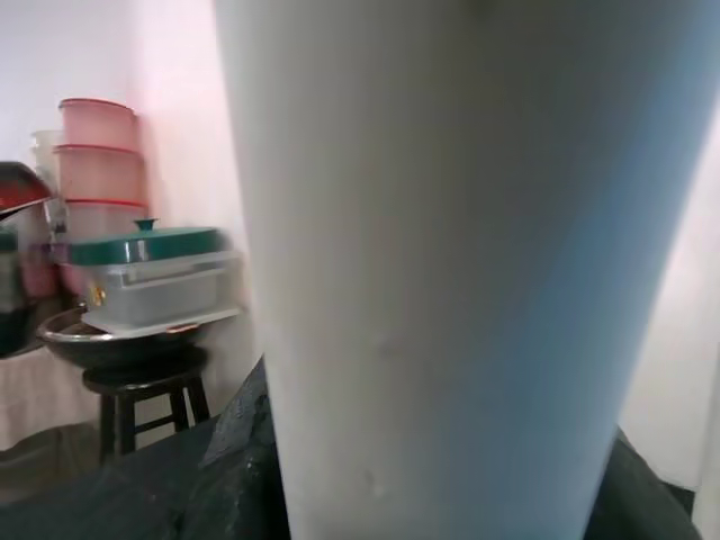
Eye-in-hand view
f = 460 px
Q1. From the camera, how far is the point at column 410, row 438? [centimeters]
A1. 6.2 cm.

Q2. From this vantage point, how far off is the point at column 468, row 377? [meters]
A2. 0.059 m.

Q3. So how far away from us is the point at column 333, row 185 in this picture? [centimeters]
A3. 5.3 cm.

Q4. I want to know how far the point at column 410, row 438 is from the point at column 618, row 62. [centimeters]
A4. 5.1 cm.

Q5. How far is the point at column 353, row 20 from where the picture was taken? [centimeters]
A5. 4.7 cm.

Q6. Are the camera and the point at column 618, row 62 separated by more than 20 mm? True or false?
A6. True.

